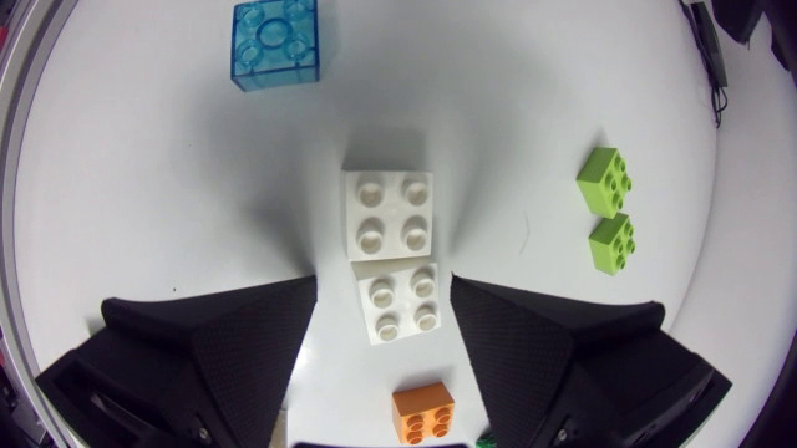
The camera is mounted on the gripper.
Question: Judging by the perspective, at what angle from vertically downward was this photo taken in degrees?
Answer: 21

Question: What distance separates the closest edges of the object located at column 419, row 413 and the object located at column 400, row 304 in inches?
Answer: 2.1

